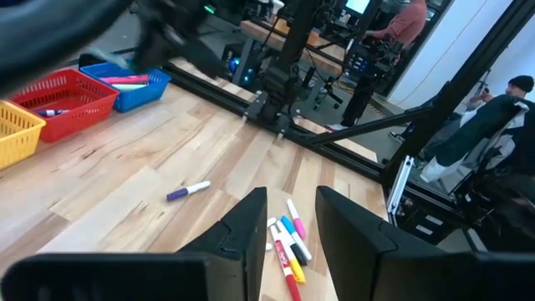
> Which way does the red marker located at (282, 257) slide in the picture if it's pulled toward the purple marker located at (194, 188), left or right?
Left.
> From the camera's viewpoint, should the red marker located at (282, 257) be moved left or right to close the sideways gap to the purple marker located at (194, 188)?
Left.
